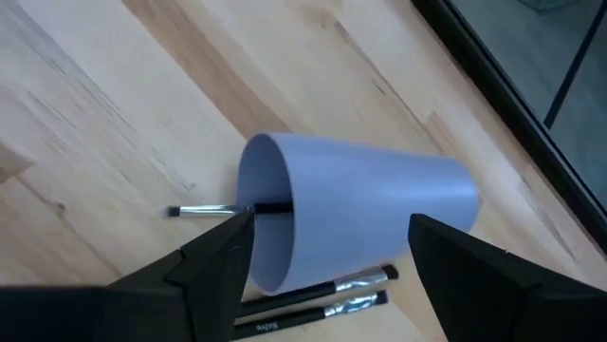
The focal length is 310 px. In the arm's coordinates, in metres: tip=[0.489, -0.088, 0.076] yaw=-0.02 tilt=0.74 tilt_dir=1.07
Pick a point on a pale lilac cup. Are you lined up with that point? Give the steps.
Pale lilac cup: at (365, 214)
Spot straight below the gripper: (317, 228)
Error right in the image ≈ 0.025 m
Error up in the image ≈ 0.007 m
Image right, in the arm's axes = (cos(yaw), sin(yaw)) = (cos(-0.02), sin(-0.02)) = (1.000, -0.020)
Image up, in the arm's axes = (-sin(yaw), cos(yaw)) = (0.020, 1.000)
Move = error right * image right + error up * image up = 0.025 * (1.000, -0.020) + 0.007 * (0.020, 1.000) = (0.025, 0.007) m
New position = tip + move = (0.489, -0.088) + (0.025, 0.007) = (0.514, -0.081) m
Length of the move = sqrt(0.025^2 + 0.007^2) = 0.026 m
Lined up (within 0.02 m)? 0.026 >= 0.02, so no
